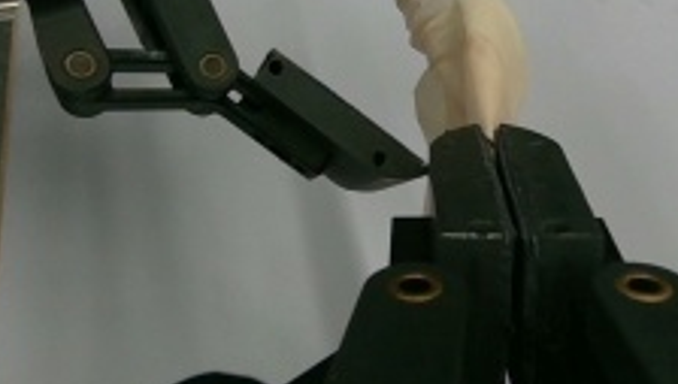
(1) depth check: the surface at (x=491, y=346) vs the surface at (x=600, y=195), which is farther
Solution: the surface at (x=600, y=195)
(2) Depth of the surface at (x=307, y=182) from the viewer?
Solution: 27.4 centimetres
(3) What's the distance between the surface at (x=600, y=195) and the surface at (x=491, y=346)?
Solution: 21.2 centimetres
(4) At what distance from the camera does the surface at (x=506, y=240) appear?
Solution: 7.3 centimetres
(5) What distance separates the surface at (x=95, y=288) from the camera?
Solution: 25.6 centimetres
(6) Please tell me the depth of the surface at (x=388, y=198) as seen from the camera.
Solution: 26.9 centimetres
